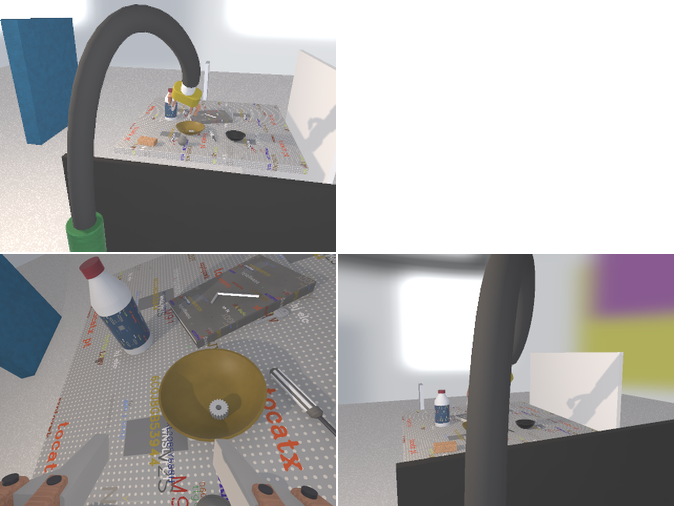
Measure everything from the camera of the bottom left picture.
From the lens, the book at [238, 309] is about 0.300 metres away.
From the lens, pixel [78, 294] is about 2.176 metres away.
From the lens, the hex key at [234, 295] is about 0.318 metres away.
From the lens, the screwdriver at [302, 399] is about 0.202 metres away.
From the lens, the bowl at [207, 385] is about 0.257 metres away.
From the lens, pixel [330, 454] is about 0.181 metres away.
